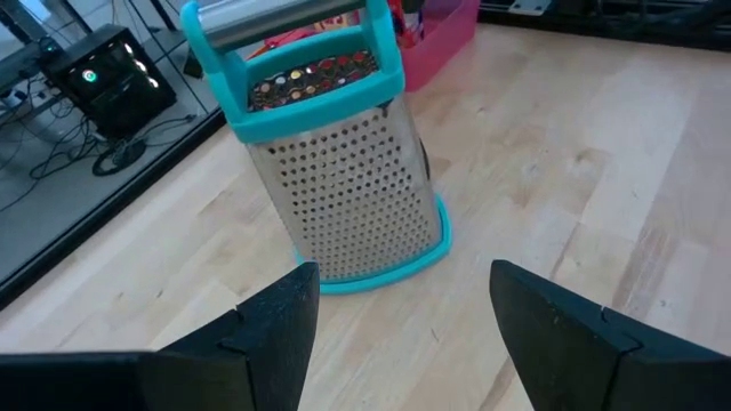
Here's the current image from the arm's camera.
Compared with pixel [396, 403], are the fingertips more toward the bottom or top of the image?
The fingertips are closer to the top edge than pixel [396, 403].
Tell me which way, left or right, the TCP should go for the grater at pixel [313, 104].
Left, no doubt.
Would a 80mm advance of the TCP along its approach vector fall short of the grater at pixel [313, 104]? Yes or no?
yes
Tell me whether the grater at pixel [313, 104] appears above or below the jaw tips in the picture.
In the picture, the grater at pixel [313, 104] is above the jaw tips.
